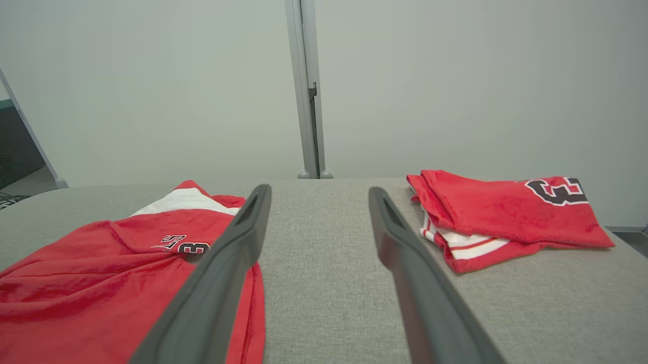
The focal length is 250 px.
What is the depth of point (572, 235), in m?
0.262
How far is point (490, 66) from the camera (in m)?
0.595
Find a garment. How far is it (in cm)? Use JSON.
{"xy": [498, 220], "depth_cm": 27.3}
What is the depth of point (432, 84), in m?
0.628
